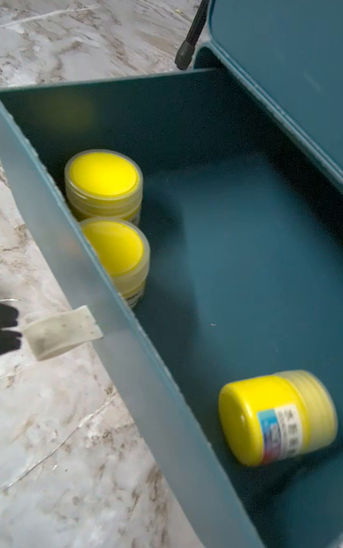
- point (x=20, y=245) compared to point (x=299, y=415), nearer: point (x=299, y=415)
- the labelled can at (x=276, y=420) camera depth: 12 centimetres
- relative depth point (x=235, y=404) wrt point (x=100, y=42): -33 centimetres
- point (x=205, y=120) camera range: 20 centimetres
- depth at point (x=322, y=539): 8 centimetres
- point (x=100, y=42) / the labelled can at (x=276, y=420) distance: 49 centimetres
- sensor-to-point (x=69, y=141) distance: 17 centimetres
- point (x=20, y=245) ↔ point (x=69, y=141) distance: 12 centimetres
